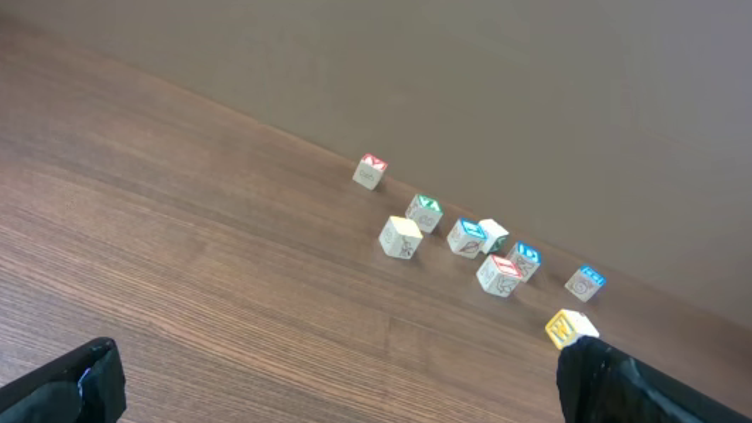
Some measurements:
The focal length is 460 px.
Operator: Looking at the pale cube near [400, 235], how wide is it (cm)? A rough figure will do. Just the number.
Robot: 4
